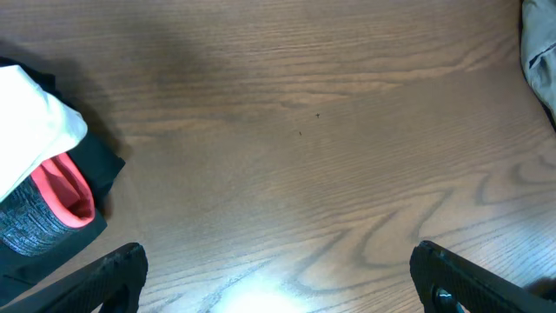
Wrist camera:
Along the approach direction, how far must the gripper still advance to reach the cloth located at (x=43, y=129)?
12.9cm

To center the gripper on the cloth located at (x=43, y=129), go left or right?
left

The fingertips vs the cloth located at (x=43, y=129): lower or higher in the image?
lower

